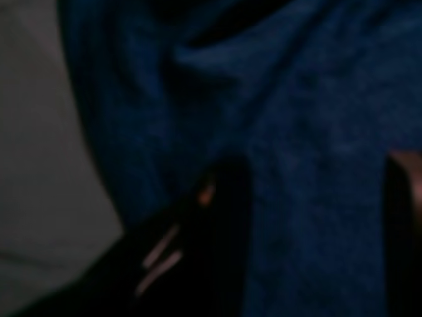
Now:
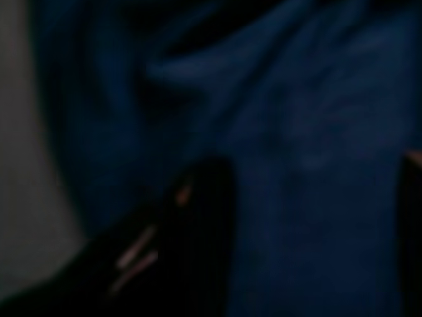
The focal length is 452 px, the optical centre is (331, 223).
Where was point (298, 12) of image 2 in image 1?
out of view
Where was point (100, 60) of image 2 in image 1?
[130, 49]
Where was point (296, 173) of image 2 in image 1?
[326, 159]
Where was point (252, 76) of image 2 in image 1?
[280, 62]
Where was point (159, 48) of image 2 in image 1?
[187, 36]
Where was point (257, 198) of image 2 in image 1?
[288, 185]
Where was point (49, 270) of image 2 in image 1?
[84, 258]
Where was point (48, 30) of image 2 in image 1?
[79, 21]
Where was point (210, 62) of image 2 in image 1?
[239, 49]
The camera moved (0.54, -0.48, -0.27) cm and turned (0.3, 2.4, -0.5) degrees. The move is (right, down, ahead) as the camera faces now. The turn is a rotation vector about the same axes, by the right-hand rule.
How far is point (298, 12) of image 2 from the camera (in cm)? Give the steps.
Same point in image 1: out of view, so can't triangulate
Estimated depth: about 22.2 cm
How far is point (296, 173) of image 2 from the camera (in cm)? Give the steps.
Same point in image 1: (326, 159)
Lens distortion: small
Without the rotation = (326, 159) rotated by (-0.3, -2.4, 0.5) degrees = (308, 161)
Parallax in x = 308 - 296 = 12 px
Pixels from centre = 308 - 331 = -23 px
Depth = (focal length * move right - pixels from centre * move ahead) / parallax = (452 * 0.54 - (-23) * (-0.27)) / 12 = (244.08 - 6.21) / 12 = 237.87 / 12 = 19.8 cm
